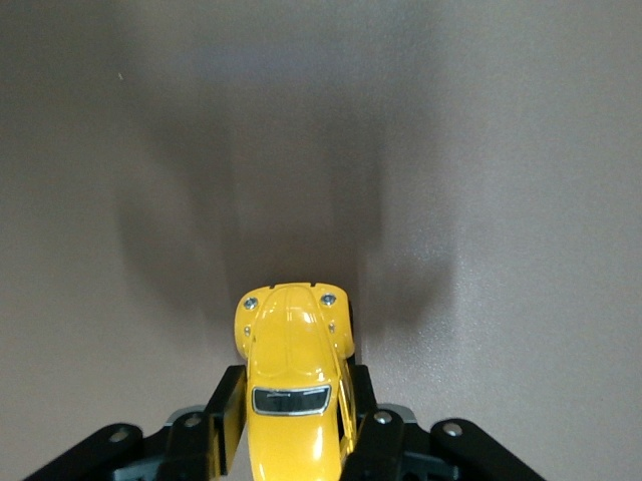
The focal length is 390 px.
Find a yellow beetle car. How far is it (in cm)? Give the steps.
Location: (293, 330)
Endpoints: (247, 383), (350, 380)
Size in the image = sqrt((350 - 247)^2 + (383 - 380)^2) = 103 px
Physical size ≈ 3.7 cm
Distance from the camera = focal length * physical size / size in the image = 390 * 3.7 / 103 = 14.0 cm
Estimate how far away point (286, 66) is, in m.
0.149
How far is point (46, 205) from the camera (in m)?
0.168
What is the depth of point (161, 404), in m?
0.177
